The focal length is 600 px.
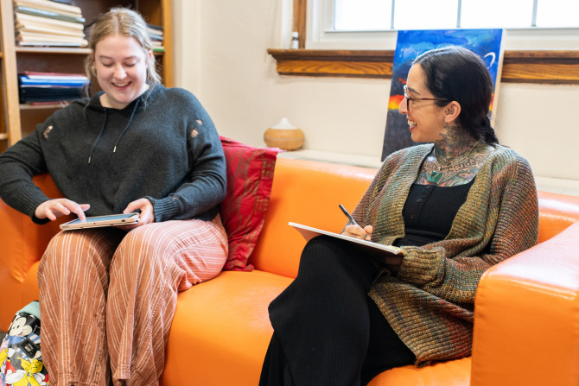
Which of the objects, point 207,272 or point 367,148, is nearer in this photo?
point 207,272

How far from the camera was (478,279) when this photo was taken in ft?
4.32

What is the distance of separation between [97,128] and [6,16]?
944 millimetres

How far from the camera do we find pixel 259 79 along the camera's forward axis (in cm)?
286

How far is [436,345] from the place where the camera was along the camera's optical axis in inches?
49.5

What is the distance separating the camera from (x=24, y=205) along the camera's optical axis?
1.80m

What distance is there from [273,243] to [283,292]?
0.63 m

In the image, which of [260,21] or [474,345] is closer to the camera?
[474,345]

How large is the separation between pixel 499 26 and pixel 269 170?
108 centimetres

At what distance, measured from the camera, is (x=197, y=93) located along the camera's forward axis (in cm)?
312

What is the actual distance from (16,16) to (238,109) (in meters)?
1.05

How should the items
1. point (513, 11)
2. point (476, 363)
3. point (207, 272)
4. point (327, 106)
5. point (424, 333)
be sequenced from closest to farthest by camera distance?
point (476, 363) < point (424, 333) < point (207, 272) < point (513, 11) < point (327, 106)

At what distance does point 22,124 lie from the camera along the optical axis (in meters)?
2.95

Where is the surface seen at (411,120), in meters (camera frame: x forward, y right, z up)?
(1.54, 0.31, 0.19)

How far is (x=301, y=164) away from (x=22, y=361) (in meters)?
1.01

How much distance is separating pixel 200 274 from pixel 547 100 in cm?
131

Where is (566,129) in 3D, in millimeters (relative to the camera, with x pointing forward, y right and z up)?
(2043, 940, 217)

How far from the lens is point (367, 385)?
1227 mm

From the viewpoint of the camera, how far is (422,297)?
1275 millimetres

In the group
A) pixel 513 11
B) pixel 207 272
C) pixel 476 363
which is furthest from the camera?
pixel 513 11

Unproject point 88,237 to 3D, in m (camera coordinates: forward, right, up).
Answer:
(1.64, -0.55, -0.12)

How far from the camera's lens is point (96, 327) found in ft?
5.09

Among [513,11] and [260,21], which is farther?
[260,21]
